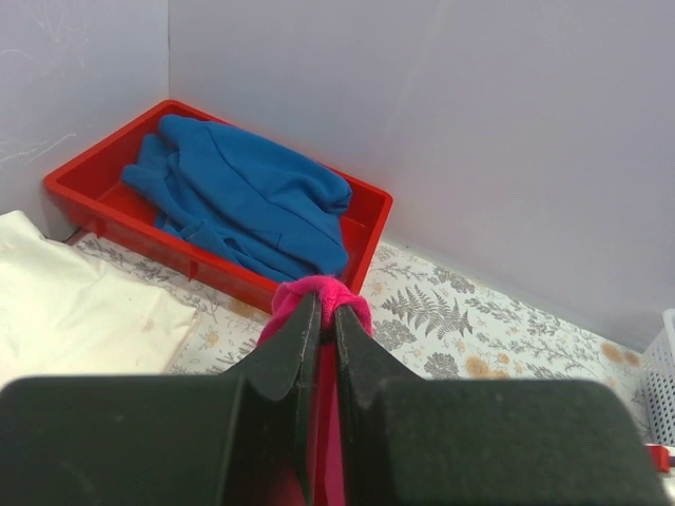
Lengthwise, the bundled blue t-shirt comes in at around 34.7 cm.
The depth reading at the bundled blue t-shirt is 60.0 cm.
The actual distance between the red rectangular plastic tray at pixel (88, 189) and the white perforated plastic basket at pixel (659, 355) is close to 91.7 cm.
